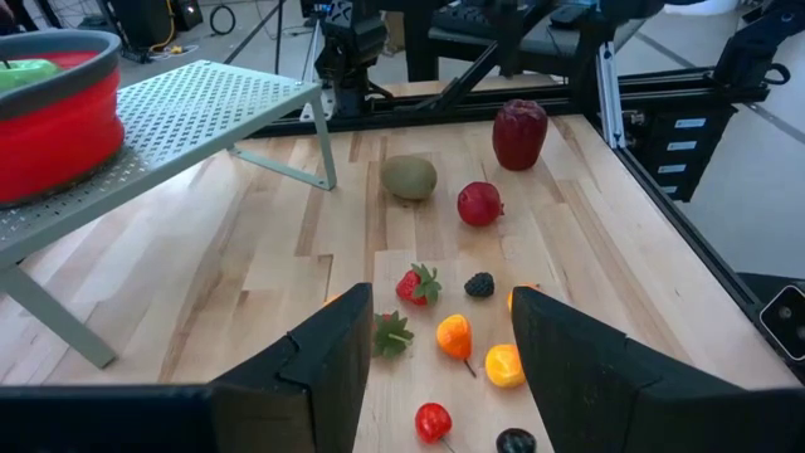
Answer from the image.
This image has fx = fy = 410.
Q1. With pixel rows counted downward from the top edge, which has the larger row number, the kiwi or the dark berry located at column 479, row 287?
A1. The dark berry.

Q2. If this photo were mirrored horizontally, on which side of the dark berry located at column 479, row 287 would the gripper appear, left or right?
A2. Right.

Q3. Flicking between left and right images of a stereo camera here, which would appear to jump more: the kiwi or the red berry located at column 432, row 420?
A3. The red berry.

